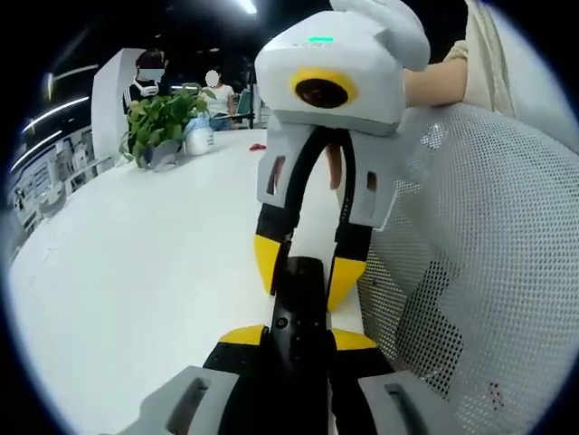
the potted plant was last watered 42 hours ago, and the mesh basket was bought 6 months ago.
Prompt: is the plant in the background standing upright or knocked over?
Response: standing upright

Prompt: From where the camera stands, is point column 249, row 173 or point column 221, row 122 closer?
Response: Should be point column 249, row 173.

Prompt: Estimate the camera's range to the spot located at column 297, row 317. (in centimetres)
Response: Depth: 11.4 cm.

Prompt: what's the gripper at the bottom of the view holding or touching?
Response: a long black object

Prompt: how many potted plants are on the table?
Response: one

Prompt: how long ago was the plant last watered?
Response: 42 hours ago

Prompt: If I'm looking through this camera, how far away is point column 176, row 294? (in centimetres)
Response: Point column 176, row 294 sits about 14.2 cm away.

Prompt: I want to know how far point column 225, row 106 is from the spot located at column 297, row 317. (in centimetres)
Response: About 233.8 cm.

